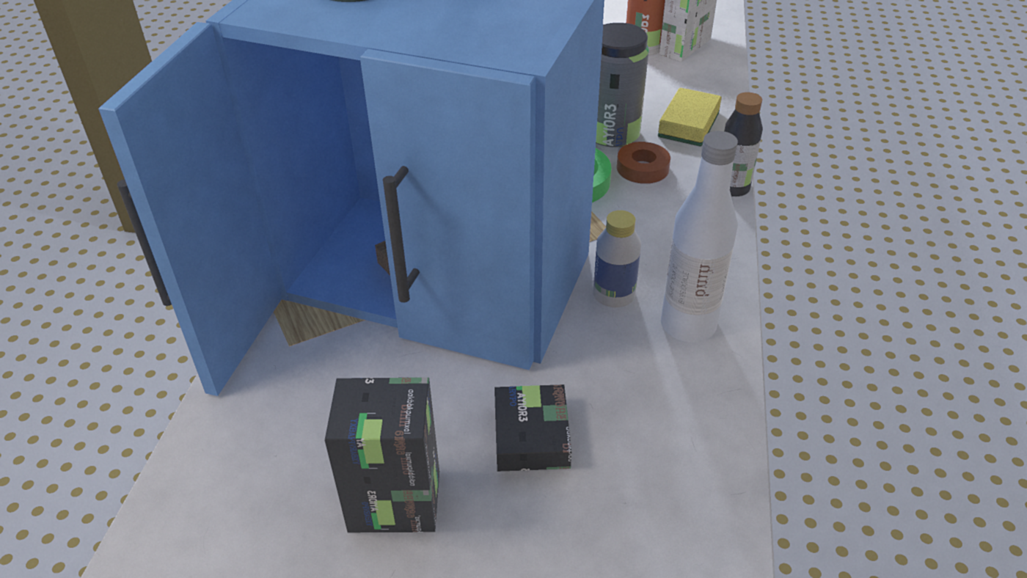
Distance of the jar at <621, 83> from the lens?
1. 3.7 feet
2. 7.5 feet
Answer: 1
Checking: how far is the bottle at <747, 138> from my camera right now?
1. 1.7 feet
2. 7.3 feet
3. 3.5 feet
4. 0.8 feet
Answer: 3
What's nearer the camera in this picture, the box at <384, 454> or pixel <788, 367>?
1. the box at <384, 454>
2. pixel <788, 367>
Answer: 1
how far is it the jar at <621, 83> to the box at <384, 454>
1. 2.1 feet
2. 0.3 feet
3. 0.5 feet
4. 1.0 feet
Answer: 1
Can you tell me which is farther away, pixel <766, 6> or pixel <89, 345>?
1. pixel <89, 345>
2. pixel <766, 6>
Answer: 2
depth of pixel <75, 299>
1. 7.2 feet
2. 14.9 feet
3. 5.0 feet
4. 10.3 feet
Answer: 1
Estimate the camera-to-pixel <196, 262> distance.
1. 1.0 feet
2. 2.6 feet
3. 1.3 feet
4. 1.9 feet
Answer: 2
